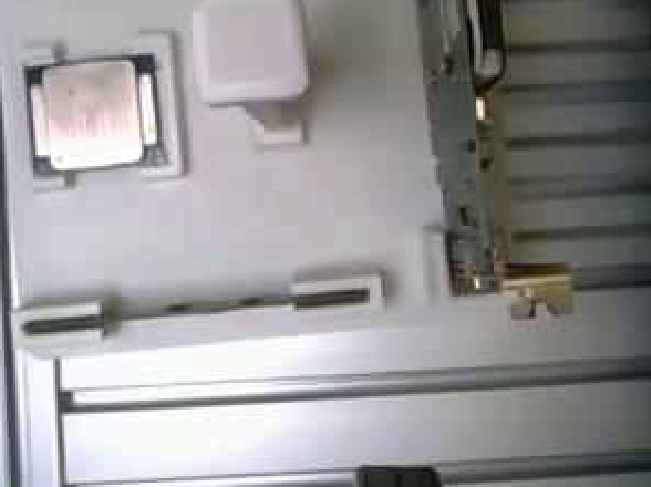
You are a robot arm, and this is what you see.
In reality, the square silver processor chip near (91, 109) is 5.0 cm wide.
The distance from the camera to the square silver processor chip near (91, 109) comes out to 34.6 cm.
